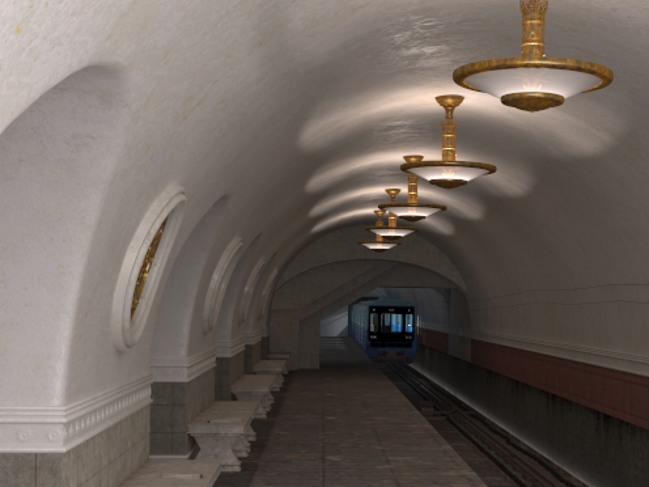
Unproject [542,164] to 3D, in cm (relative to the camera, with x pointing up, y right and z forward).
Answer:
(100, 275, 1452)

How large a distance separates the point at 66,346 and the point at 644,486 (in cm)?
1021

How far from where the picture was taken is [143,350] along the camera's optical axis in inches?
373

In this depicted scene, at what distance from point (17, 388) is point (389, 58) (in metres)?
4.49

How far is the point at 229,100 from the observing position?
7.89 m

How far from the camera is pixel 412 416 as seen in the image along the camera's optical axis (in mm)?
18997

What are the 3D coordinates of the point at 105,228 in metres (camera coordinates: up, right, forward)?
(0.08, -1.23, 6.79)

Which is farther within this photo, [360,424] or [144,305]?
[360,424]

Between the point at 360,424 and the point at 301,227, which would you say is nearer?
the point at 360,424

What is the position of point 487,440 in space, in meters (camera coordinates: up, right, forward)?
(-4.10, 3.38, 23.81)

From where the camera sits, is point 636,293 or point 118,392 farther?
point 636,293

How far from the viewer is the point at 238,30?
6.52 m

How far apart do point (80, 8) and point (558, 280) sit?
15.6 meters

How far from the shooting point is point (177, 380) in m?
12.6

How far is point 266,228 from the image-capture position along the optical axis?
17.4 m

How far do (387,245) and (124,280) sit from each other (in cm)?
1873

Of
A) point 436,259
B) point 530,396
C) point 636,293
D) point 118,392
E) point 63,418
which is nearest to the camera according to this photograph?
point 63,418

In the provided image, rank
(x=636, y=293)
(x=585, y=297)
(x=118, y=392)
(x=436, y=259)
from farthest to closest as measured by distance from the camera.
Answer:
(x=436, y=259) > (x=585, y=297) > (x=636, y=293) > (x=118, y=392)

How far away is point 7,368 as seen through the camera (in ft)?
21.8

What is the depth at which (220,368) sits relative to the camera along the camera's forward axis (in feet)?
61.0

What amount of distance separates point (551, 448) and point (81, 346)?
15.3 metres

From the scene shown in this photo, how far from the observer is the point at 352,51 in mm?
8981

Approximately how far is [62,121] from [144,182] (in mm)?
1315
